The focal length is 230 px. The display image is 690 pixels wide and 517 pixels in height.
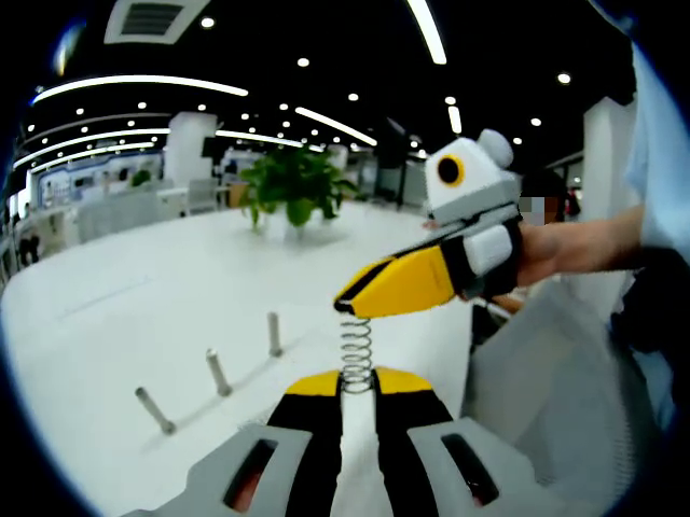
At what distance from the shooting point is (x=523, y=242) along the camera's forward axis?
145mm

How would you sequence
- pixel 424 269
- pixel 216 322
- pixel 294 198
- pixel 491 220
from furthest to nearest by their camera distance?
pixel 294 198 > pixel 216 322 > pixel 491 220 > pixel 424 269

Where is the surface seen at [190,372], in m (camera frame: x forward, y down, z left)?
(0.190, 0.122, 0.183)

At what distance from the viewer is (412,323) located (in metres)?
0.352

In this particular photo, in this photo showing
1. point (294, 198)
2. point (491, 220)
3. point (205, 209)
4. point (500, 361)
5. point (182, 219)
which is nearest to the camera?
point (491, 220)

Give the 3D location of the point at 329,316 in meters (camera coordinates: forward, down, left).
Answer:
(0.348, 0.081, 0.035)

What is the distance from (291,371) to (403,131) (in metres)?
2.190

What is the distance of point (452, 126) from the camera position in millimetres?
3955

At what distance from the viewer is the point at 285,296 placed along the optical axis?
38.4 centimetres

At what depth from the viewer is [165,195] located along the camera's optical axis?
188.3 centimetres

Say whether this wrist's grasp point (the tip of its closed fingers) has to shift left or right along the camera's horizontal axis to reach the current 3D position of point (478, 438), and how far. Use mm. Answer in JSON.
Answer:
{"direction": "right", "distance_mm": 33}

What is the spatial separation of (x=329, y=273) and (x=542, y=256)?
41.5 cm

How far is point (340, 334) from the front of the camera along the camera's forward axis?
12.20 inches

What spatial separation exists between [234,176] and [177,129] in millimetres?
1821

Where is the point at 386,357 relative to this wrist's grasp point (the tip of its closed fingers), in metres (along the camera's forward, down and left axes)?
(0.160, 0.061, -0.041)

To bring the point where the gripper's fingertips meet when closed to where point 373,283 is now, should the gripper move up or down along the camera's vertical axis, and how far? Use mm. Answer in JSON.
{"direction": "up", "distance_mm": 50}

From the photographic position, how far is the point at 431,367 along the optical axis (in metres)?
0.259

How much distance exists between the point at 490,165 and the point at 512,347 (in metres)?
0.211

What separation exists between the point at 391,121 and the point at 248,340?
77.73 inches

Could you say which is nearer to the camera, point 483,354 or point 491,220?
point 491,220

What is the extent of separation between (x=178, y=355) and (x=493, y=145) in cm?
39.5

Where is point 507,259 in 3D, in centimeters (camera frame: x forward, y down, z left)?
(10.5, -0.3, -8.5)

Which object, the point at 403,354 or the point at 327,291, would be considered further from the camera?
the point at 327,291

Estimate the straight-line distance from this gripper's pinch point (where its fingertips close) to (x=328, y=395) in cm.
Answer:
4.1

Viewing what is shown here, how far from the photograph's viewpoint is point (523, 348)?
0.195m

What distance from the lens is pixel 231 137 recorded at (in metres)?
4.264
